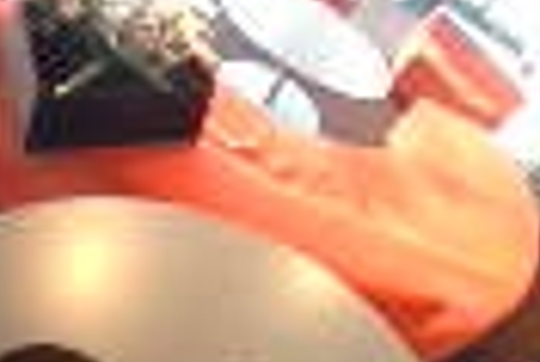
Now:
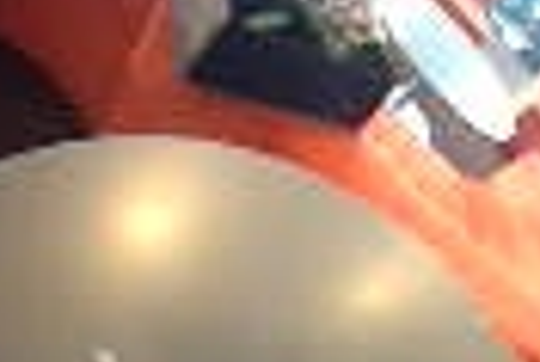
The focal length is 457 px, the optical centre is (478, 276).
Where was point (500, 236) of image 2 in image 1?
[387, 196]
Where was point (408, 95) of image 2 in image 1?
[279, 82]
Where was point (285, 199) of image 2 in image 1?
[108, 231]
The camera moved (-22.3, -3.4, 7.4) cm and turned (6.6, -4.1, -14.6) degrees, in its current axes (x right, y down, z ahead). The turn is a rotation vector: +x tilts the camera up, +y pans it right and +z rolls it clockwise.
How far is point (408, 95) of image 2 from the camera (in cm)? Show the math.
Same point in image 1: (279, 82)
Lens distortion: too large to triangulate
Estimated depth ≈ 230.7 cm
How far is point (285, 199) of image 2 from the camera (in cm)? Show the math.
Same point in image 1: (108, 231)
Lens distortion: too large to triangulate
Estimated depth ≈ 48.1 cm
